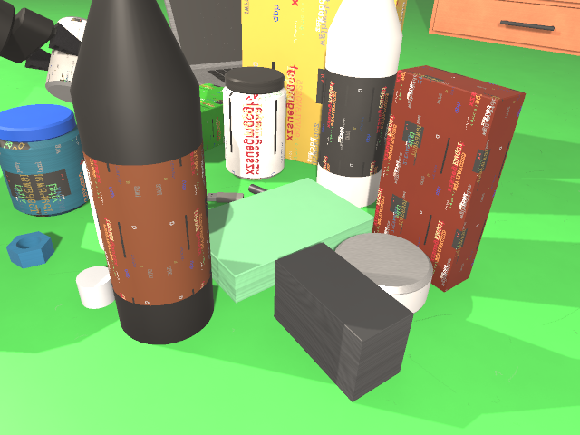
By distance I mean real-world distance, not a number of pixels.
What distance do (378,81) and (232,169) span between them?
21.7 centimetres

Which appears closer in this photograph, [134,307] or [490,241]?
[134,307]

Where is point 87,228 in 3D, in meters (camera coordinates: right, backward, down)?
(-0.211, -0.479, 0.012)

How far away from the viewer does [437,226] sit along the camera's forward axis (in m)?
0.397

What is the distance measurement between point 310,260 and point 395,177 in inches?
5.05

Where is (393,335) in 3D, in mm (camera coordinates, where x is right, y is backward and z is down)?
(68, -302, 78)

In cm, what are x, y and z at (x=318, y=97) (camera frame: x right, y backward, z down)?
(3.6, -58.2, -15.2)

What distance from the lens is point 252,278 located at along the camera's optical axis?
38.9cm

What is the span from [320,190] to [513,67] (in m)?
0.922

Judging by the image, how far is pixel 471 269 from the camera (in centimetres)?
44.3

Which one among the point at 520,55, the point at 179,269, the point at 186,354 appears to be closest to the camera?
the point at 179,269

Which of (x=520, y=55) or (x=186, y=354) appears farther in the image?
(x=520, y=55)

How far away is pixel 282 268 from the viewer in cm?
34.2

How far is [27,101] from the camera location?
80.9 centimetres

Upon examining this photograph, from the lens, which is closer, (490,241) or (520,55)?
(490,241)

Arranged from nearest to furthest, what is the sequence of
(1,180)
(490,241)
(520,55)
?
(490,241), (1,180), (520,55)

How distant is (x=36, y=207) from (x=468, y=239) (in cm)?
43.0

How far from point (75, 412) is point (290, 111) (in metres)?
0.432

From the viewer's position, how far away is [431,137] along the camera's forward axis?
374 millimetres

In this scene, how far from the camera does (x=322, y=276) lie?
1.092 feet

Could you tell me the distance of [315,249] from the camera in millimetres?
361

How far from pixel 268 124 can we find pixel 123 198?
0.292m

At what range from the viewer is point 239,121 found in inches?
21.37
